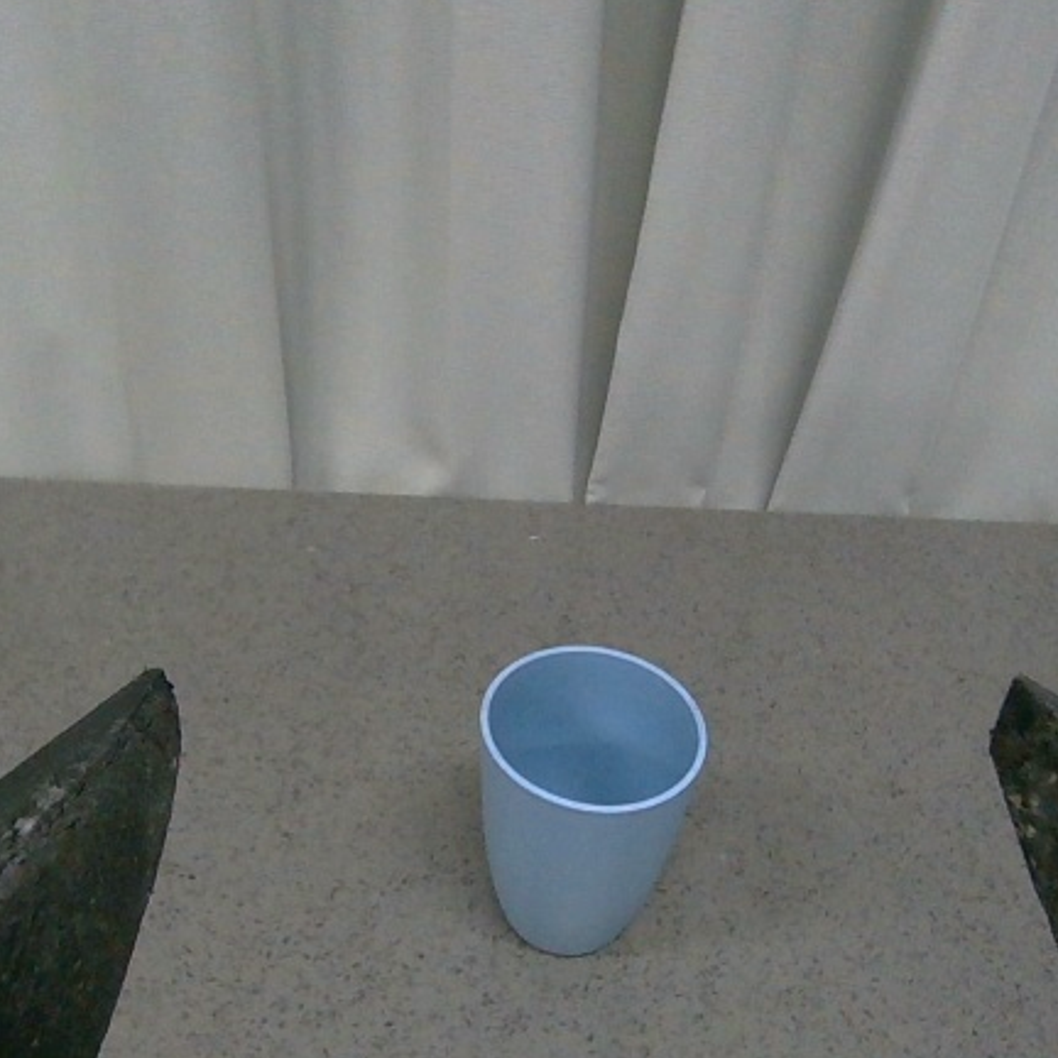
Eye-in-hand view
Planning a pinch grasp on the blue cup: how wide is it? About 7.0 centimeters.
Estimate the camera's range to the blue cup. About 39.1 centimeters.
